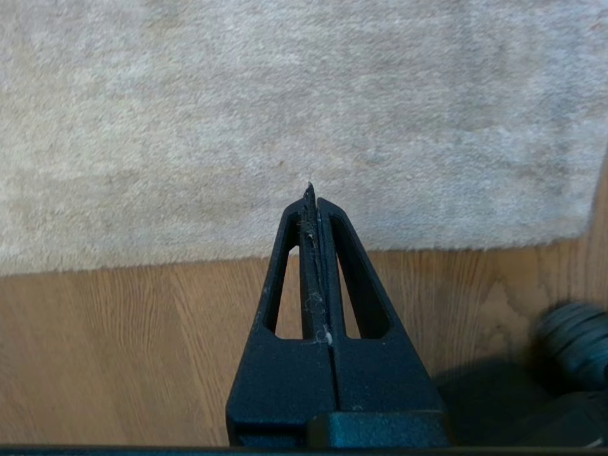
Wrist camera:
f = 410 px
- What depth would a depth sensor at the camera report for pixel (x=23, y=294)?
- 52 centimeters
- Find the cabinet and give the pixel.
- no cabinet visible
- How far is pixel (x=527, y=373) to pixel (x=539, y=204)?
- 23 centimeters
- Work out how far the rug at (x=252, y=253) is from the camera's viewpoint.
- 48 centimeters
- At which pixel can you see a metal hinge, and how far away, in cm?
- not in the image
